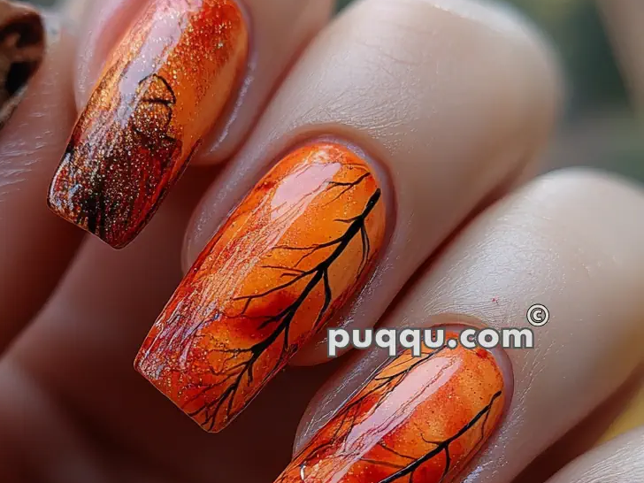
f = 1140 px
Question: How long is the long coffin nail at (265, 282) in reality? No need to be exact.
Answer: It comes to about 0.02 meters.

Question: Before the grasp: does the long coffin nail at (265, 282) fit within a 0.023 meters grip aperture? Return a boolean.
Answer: True

